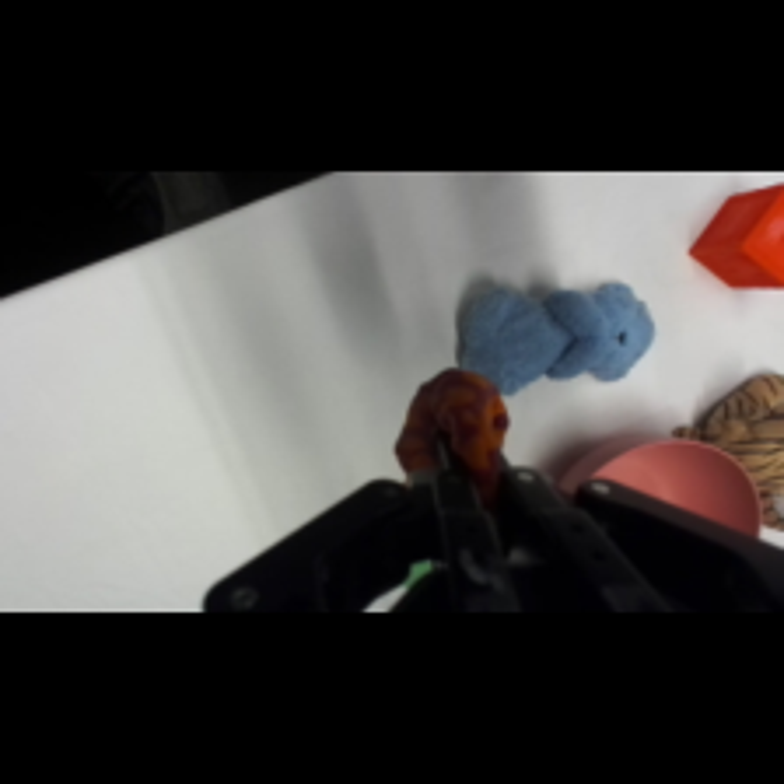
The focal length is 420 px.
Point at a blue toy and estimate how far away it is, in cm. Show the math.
Location: (509, 337)
Edges: (463, 342), (652, 336)
Size in pixels = sqrt((652 - 463)^2 + (342 - 336)^2) = 189 px
Real size: about 14.5 cm
Distance = focal length * real size / size in pixels = 420 * 14.5 / 189 = 32.2 cm
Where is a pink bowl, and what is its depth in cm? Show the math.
Location: (705, 481)
Edges: (589, 457), (756, 497)
Size in pixels = sqrt((756 - 589)^2 + (497 - 457)^2) = 172 px
Real size: about 13.9 cm
Distance = focal length * real size / size in pixels = 420 * 13.9 / 172 = 33.9 cm
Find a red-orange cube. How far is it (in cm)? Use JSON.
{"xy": [743, 243], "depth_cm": 31.3}
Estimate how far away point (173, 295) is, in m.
0.344
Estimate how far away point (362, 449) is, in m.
0.382
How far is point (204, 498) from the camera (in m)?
0.382
